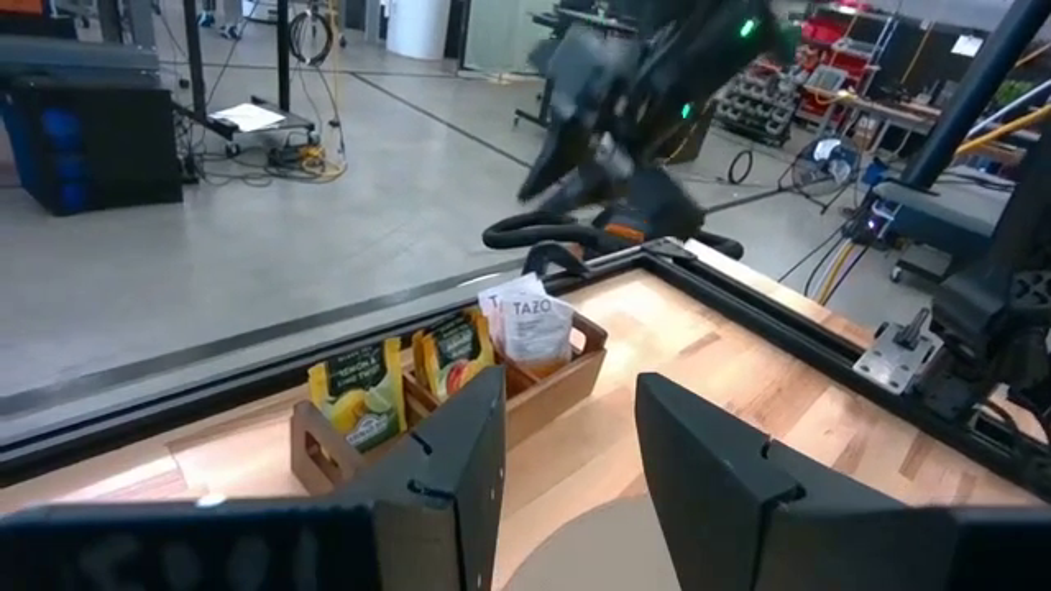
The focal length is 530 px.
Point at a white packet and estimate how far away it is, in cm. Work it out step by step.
Pixel: (534, 312)
Edges: (536, 294), (536, 363)
Size in the image = 363 - 294 = 69 px
Real size ≈ 5.7 cm
Depth = focal length * real size / size in the image = 530 * 5.7 / 69 = 43.8 cm
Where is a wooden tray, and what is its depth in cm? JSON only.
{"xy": [325, 458], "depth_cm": 31.1}
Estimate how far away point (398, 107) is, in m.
4.354
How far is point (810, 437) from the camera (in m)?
0.489
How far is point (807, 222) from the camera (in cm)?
397.7
